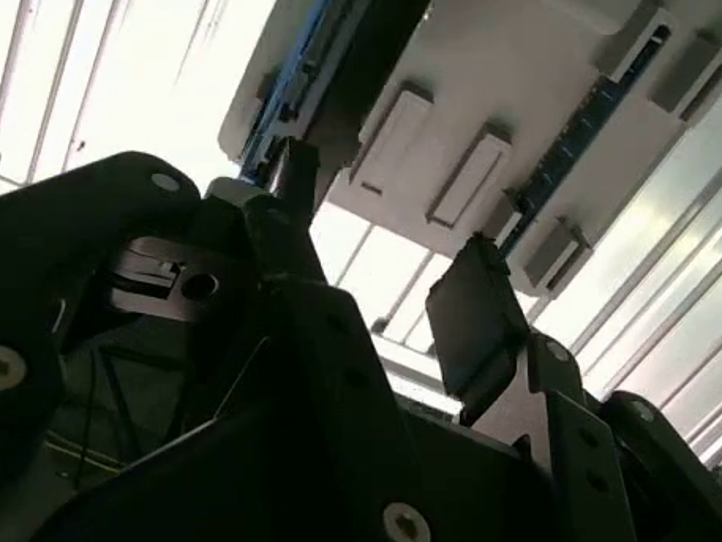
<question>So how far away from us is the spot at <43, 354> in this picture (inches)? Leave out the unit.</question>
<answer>2.5</answer>
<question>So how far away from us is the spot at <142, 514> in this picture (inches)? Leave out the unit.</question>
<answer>2.4</answer>
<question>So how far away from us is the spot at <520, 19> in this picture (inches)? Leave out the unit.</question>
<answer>11.5</answer>
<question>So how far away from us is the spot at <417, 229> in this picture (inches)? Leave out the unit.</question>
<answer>13.6</answer>
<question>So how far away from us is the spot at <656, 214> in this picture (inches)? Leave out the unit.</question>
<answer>13.9</answer>
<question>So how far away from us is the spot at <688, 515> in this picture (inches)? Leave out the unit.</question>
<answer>3.9</answer>
